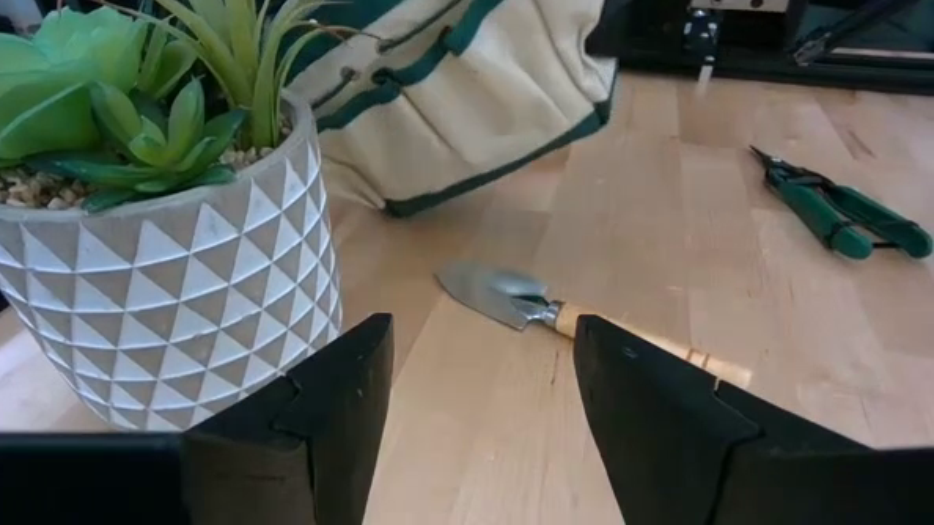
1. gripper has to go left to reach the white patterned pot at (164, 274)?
yep
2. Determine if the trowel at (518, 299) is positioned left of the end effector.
nope
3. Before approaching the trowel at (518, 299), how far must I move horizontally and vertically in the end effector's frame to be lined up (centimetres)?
right by 4 centimeters, then down by 7 centimeters
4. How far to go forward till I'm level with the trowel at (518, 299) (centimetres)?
17 centimeters
